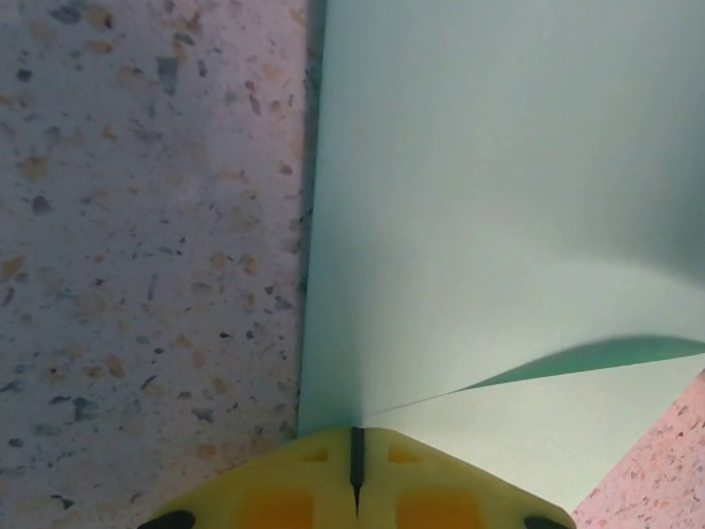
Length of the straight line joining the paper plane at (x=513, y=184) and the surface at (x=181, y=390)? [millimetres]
approx. 65 millimetres
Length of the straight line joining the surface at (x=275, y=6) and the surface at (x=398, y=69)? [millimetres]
approx. 20 millimetres
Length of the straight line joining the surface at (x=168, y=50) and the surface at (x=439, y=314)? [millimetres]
approx. 61 millimetres
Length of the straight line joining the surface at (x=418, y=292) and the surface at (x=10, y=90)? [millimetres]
approx. 65 millimetres
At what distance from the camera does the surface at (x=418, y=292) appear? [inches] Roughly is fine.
approx. 4 inches
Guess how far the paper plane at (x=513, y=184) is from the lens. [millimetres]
approx. 93 millimetres
